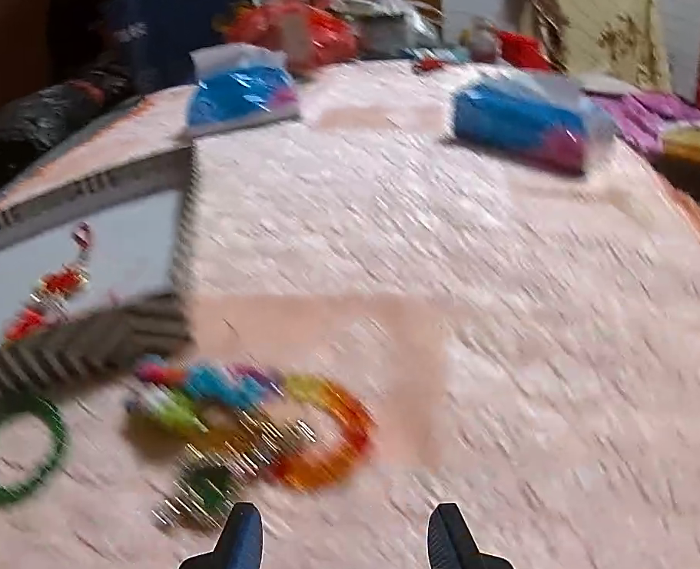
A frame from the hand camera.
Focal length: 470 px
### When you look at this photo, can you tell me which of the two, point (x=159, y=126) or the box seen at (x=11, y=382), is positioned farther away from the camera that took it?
point (x=159, y=126)

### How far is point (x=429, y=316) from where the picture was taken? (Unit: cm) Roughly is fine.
about 22cm

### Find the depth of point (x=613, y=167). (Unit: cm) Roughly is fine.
about 39cm

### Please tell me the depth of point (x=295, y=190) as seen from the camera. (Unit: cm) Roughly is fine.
about 36cm

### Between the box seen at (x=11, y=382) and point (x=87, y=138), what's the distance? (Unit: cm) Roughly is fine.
about 60cm

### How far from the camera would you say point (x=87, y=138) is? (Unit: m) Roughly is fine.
about 0.66m

